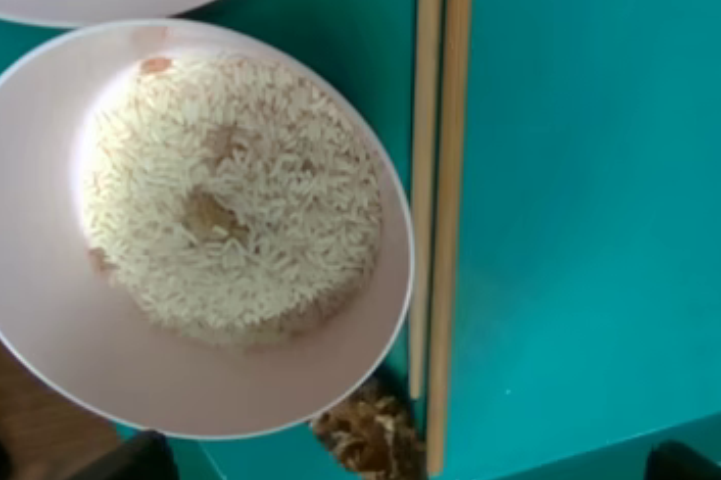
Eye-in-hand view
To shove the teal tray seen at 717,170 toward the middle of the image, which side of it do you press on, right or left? Right.
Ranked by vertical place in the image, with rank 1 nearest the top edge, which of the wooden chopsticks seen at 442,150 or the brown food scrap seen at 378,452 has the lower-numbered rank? The wooden chopsticks.
